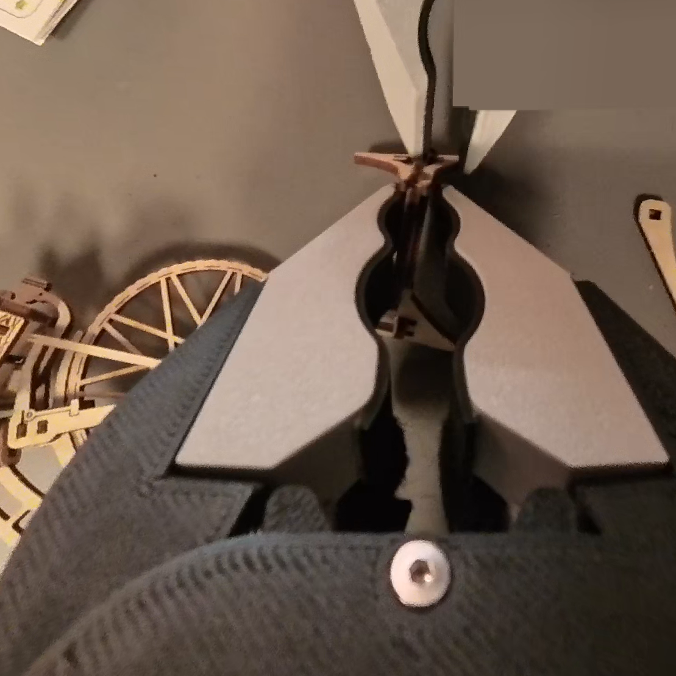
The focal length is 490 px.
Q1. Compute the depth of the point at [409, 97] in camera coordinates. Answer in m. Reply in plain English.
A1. 0.116 metres or so.

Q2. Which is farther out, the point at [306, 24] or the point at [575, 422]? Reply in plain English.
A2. the point at [306, 24]

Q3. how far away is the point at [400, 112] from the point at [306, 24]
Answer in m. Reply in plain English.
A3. It's about 0.065 metres.

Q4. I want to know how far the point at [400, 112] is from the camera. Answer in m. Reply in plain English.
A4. Depth: 0.123 metres.

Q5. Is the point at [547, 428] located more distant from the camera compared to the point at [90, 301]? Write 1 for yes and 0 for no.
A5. 0

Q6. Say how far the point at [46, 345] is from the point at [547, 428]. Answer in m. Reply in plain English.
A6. About 0.133 metres.

